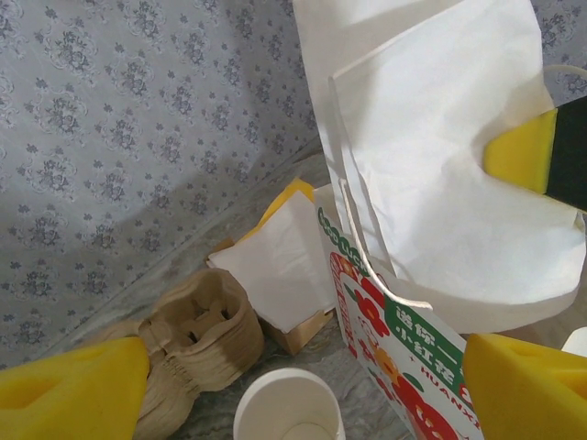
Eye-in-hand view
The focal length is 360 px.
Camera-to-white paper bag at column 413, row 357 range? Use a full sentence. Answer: From where the picture was taken, the white paper bag at column 413, row 357 is about 10.8 in away.
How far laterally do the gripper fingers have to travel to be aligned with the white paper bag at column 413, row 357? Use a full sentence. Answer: Measured left/right from the fingertips, the white paper bag at column 413, row 357 sits 3.3 in to the right.
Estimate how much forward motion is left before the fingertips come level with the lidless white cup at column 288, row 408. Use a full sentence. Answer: Along where the gripper points, the separation between its tips and the lidless white cup at column 288, row 408 is 6.7 in.
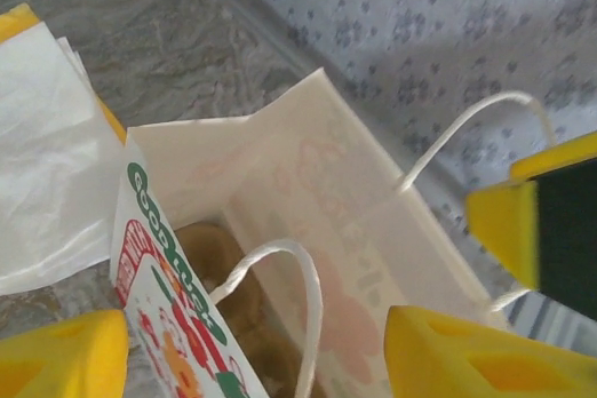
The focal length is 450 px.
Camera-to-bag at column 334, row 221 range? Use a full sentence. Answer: From where the picture was taken, the bag at column 334, row 221 is about 11.1 in away.
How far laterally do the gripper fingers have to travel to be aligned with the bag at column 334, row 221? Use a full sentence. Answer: Measured left/right from the fingertips, the bag at column 334, row 221 sits 2.0 in to the right.
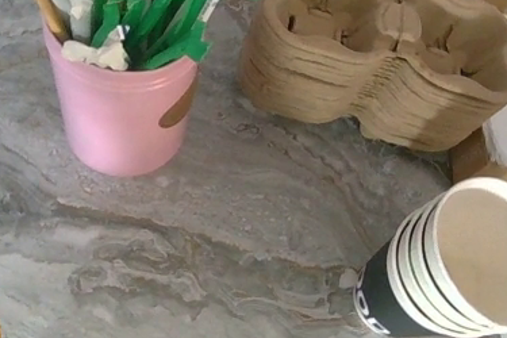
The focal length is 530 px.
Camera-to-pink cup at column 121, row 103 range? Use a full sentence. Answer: From where the picture was taken, the pink cup at column 121, row 103 is about 13.7 in away.
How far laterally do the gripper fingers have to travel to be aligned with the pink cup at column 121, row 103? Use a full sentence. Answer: Measured left/right from the fingertips, the pink cup at column 121, row 103 sits 3.5 in to the left.
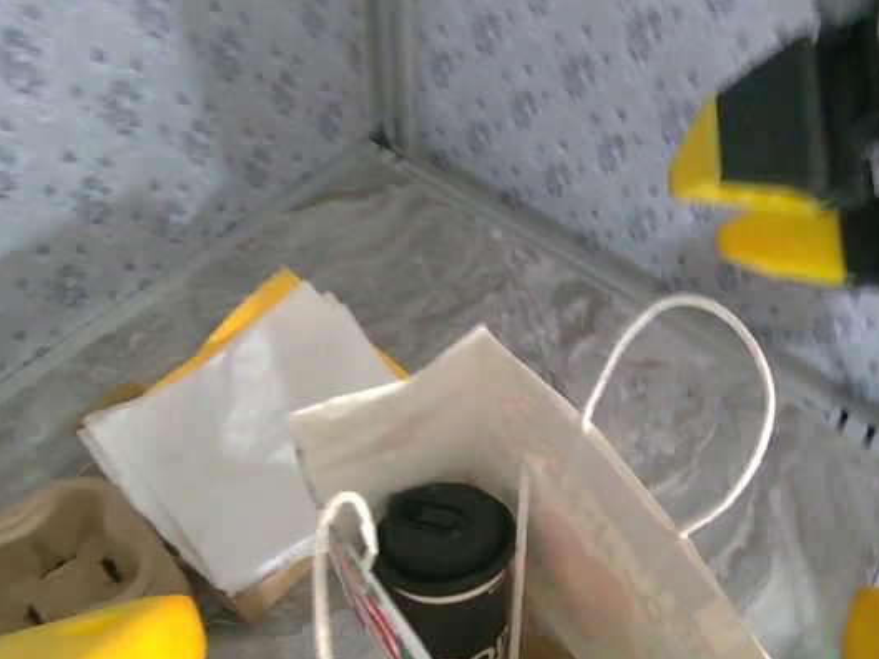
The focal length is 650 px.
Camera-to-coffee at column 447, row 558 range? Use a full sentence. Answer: From where the picture was taken, the coffee at column 447, row 558 is about 14.9 in away.
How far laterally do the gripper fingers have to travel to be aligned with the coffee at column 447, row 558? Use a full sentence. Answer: Measured left/right from the fingertips, the coffee at column 447, row 558 sits 1.6 in to the left.
